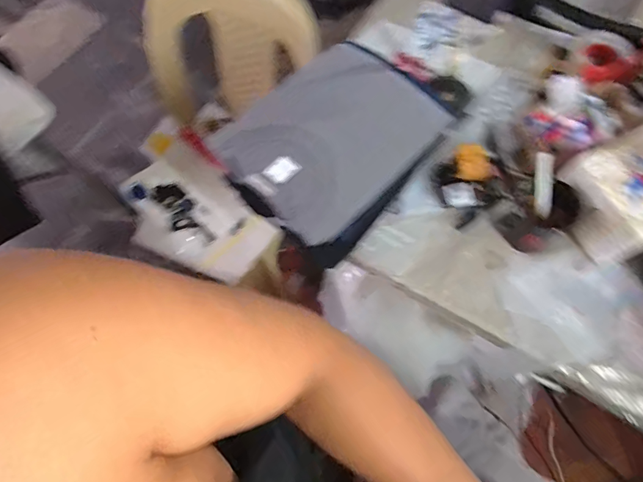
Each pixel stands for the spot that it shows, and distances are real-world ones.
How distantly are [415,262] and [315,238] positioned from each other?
0.645 ft

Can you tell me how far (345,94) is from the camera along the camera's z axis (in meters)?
0.587

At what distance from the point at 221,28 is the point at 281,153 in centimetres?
60.8

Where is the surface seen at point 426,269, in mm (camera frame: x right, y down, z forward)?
(168, 46, 647)

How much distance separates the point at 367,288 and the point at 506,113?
1.461 feet

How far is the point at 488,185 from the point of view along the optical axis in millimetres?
660

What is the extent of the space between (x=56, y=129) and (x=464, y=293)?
2369 millimetres

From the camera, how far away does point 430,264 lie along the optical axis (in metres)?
0.647

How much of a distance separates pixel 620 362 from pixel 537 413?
758mm

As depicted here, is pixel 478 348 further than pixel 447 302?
Yes

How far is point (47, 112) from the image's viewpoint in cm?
88.7

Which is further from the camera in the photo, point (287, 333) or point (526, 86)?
point (526, 86)

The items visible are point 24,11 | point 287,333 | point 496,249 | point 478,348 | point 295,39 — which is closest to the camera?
point 287,333

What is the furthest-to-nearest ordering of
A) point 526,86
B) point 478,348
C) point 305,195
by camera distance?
point 478,348, point 526,86, point 305,195

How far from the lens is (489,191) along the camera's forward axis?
2.221 feet

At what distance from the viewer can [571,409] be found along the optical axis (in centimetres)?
139.7

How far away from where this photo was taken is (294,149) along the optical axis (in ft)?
1.881

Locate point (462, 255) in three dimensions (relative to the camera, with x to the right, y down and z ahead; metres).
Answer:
(0.224, 0.023, 0.639)

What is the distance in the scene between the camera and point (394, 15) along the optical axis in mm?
881

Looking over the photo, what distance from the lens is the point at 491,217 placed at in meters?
0.667

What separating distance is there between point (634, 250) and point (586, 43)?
414 mm

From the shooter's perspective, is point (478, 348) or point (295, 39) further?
point (295, 39)

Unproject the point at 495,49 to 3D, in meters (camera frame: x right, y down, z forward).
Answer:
(0.350, -0.385, 0.802)
